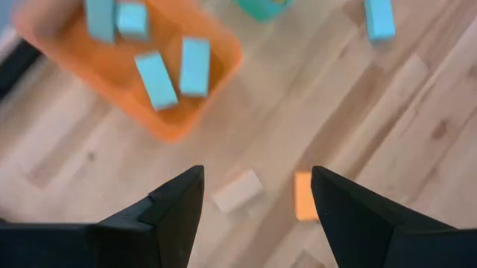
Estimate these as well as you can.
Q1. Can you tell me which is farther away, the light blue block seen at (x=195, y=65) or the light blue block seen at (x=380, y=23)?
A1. The light blue block seen at (x=380, y=23).

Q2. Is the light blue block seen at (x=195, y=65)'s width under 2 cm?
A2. No.

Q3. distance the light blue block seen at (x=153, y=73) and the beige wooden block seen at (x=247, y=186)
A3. 18.0 cm.

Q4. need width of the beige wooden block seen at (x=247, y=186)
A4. 3.3 cm.

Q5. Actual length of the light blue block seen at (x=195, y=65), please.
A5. 6.4 cm.

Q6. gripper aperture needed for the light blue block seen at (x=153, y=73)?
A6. 3.0 cm.

